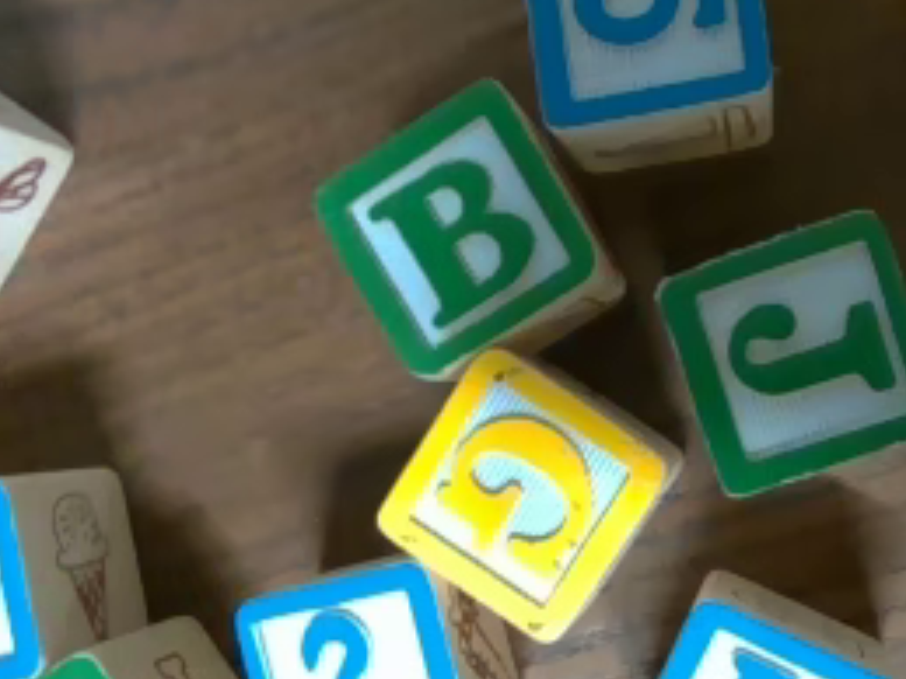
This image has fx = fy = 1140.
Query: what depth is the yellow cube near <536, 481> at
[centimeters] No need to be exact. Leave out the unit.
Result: 15
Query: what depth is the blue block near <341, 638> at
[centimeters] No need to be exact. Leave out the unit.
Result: 16
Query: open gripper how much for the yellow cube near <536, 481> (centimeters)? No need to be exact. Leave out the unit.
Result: 3
